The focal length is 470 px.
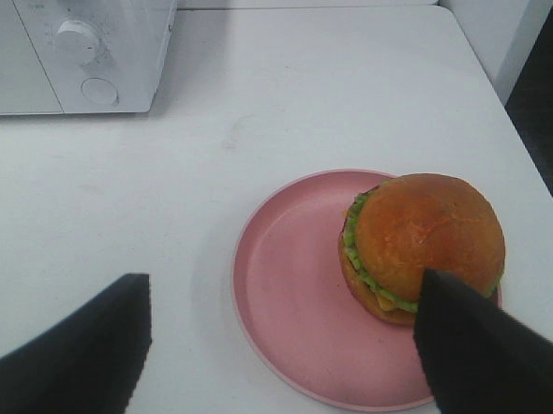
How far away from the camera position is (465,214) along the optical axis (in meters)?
0.31

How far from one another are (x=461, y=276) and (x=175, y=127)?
0.34 m

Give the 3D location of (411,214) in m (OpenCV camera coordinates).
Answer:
(0.091, 0.005, 0.316)

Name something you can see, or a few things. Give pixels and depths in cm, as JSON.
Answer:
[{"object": "burger", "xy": [420, 231], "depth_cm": 31.0}, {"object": "plate", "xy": [293, 305], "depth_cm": 38.0}]

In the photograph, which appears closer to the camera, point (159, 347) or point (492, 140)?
point (159, 347)

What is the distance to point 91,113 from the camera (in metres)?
0.53

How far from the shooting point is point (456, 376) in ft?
0.33

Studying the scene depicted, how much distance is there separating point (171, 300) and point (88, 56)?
0.776 ft

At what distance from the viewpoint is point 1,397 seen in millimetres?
68

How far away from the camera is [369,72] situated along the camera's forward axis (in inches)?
22.65

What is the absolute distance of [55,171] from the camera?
0.48 metres

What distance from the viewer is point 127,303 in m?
0.10

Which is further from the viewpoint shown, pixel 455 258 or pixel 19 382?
pixel 455 258

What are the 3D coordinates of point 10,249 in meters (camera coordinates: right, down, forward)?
(-0.235, 0.037, 0.424)

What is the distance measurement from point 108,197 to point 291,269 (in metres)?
0.20

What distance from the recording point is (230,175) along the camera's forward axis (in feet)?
1.55

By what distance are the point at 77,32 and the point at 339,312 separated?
33.2cm

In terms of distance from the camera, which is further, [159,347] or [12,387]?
[159,347]
